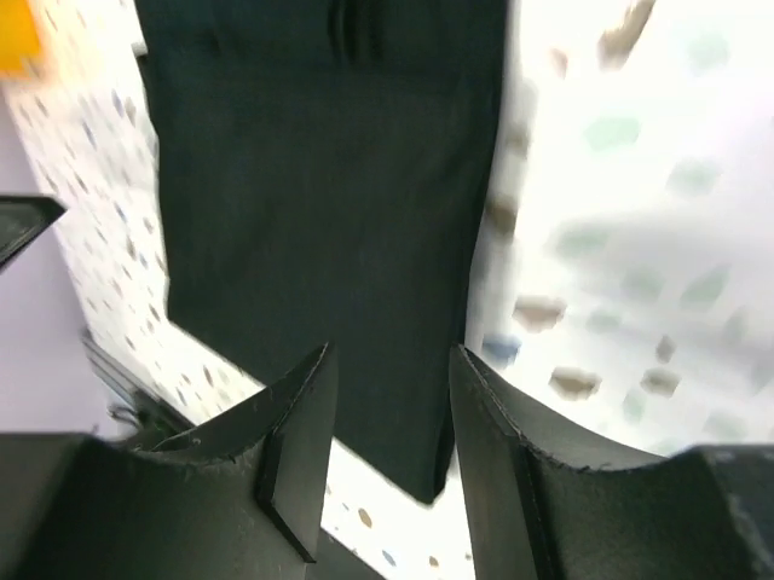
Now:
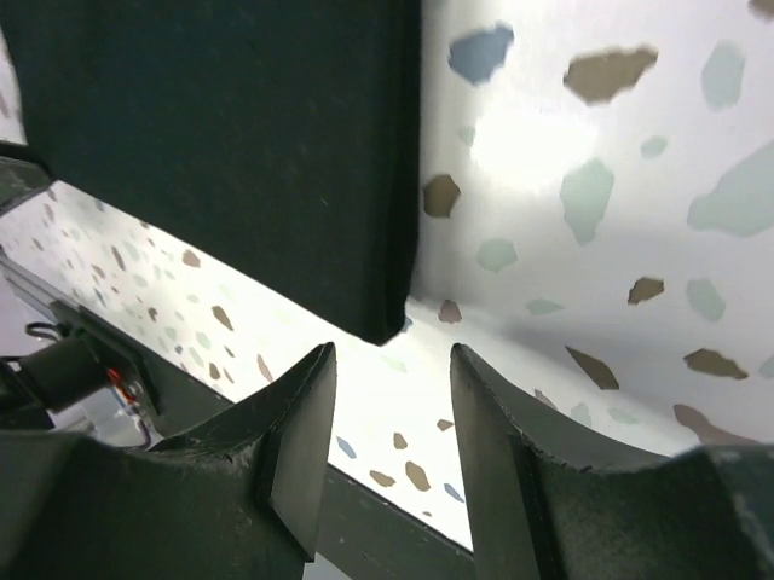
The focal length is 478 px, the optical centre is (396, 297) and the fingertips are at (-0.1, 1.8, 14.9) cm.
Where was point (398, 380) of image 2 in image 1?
[435, 520]
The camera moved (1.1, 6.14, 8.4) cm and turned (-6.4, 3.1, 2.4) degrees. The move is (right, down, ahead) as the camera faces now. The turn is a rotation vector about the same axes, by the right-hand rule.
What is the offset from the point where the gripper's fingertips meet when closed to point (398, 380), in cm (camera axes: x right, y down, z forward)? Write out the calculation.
In image 1: (435, 520)
Lens distortion: small
Corrected for the turn = (435, 520) rotated by (6.4, -3.1, -2.4) degrees = (416, 456)
Shift in y = 456 - 380 = 76 px
Pixels from centre = 456 - 297 = 159 px
Depth = (focal length × move down - pixels from centre × move ahead) / shift = (478 × 6.14 - 159 × 8.4) / 76 = (2934.92 - 1335.6) / 76 = 1599.32 / 76 = 21.0 cm
Right of the camera = (x - centre x) × depth / focal length = (398 - 396) × 21.0 / 478 = 0.1 cm
Down from the camera = (y - centre y) × depth / focal length = (380 - 297) × 21.0 / 478 = 3.6 cm
From the fingertips = (right, down, depth) - fingertips = (0.1, 3.6, 21.0) - (-0.1, 1.8, 14.9) = (0.2, 1.8, 6.1) cm
Between the fingers? no
